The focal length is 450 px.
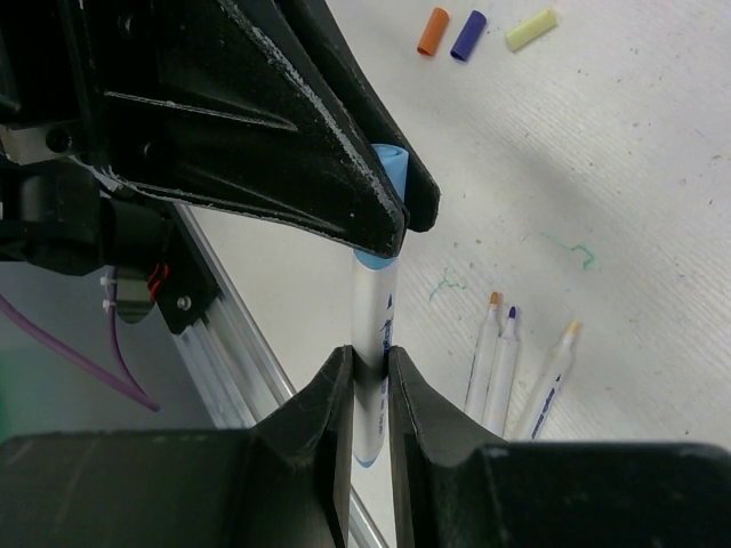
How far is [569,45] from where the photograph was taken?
27.7 cm

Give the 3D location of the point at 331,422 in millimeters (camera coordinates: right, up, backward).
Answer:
(-9, -29, -91)

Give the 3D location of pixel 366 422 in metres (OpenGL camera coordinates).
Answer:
(-0.003, -0.049, -0.155)

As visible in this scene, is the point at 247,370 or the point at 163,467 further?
the point at 247,370

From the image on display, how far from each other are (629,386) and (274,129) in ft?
0.78

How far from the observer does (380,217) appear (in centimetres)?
10.3

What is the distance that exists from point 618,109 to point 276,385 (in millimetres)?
312

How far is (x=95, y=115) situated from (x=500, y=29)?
10.94 inches

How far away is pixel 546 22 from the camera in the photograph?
0.28 m

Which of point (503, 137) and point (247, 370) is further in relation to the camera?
point (247, 370)

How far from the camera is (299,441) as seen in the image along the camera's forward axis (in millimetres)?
80

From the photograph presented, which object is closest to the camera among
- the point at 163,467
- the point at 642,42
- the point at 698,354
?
the point at 163,467

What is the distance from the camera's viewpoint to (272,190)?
11.1cm

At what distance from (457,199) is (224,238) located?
0.23 meters

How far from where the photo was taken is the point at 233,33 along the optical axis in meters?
0.10

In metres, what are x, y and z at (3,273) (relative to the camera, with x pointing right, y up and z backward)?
(-0.525, 0.011, -0.629)

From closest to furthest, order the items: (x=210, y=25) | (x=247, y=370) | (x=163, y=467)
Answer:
(x=163, y=467) < (x=210, y=25) < (x=247, y=370)

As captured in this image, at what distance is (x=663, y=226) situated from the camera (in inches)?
9.60

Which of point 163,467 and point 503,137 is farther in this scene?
point 503,137

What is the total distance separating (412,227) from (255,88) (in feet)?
0.17

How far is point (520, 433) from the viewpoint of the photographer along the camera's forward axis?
0.27 metres

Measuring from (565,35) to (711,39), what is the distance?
0.08 metres

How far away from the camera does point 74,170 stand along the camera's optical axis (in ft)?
1.15
